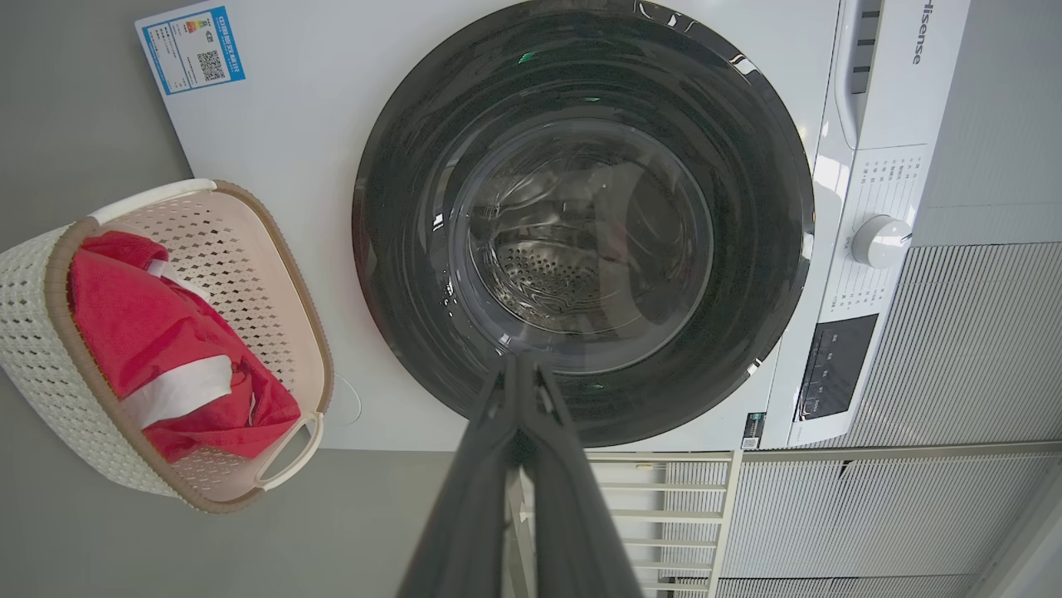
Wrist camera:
If a grasp were aimed at the exact centre of this view, on which side of the gripper would the white knob be, left or right?
(A) right
(B) left
Answer:
A
If the white knob were pushed sideways toward the image's middle, would it go right or left?
(A) right
(B) left
Answer:
B
